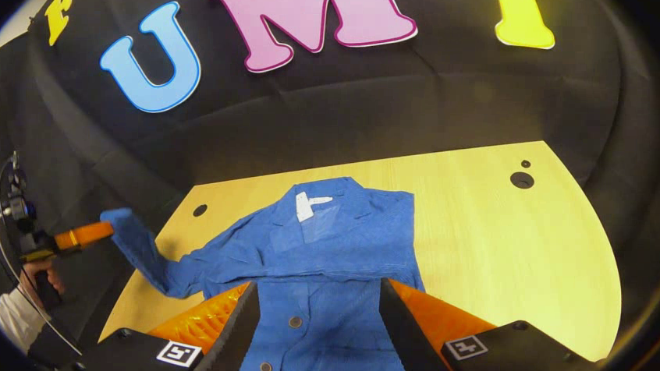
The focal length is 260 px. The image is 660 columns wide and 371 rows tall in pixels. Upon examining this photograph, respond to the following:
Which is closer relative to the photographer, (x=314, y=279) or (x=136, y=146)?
(x=314, y=279)

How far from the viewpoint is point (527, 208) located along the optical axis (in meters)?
0.374

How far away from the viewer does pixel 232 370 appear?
0.246ft

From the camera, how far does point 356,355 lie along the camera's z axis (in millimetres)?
259

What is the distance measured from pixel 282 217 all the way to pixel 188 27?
56.3 centimetres

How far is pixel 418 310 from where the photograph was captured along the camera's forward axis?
10.4 centimetres

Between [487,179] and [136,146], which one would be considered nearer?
[487,179]

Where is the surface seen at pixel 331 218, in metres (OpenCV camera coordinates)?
(0.005, 0.078, 0.517)

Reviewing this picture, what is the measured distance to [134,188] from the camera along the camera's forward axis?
72.7 cm

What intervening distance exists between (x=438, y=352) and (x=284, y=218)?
516mm

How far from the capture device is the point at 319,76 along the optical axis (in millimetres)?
477

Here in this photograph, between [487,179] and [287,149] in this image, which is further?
[287,149]

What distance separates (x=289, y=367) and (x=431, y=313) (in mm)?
279

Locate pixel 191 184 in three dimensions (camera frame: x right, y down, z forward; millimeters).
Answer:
(-511, -6, 826)

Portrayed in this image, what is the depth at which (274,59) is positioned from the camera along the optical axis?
1.483 feet

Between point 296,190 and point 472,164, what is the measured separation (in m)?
0.444

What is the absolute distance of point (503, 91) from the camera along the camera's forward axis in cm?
42.1
